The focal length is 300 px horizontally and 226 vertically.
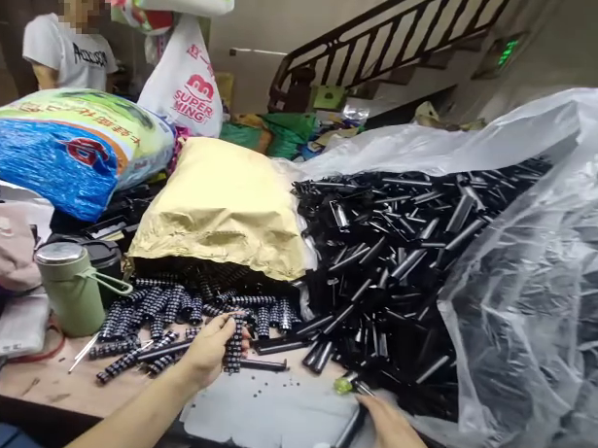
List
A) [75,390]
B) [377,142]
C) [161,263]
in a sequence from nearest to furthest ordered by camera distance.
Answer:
1. [75,390]
2. [161,263]
3. [377,142]

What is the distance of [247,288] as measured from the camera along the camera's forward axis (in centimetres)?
61.4

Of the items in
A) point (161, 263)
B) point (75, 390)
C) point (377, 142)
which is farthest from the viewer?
point (377, 142)

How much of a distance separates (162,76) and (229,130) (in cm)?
140.8

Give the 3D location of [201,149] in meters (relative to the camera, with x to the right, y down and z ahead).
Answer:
(-0.290, -0.291, 0.890)

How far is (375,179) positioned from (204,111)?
2.590 ft

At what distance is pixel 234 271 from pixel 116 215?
0.364 m

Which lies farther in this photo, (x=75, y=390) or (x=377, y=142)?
(x=377, y=142)

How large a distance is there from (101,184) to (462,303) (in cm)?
74.3

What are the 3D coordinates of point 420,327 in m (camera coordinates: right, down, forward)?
(0.199, 0.235, 0.544)

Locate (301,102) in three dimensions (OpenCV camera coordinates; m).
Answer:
(-0.023, -1.540, 3.198)

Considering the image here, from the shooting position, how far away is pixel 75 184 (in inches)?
22.95

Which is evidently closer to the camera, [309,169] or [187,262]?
[187,262]

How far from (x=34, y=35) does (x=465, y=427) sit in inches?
80.54

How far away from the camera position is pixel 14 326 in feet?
1.284

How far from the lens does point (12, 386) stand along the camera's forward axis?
0.337m

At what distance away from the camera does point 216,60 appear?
396.9cm

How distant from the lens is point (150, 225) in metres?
0.566

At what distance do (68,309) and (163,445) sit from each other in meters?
0.347

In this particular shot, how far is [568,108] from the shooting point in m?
0.556

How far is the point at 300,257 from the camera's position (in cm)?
62.4

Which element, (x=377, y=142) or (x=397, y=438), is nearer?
(x=397, y=438)

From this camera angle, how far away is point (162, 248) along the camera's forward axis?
53.4 centimetres
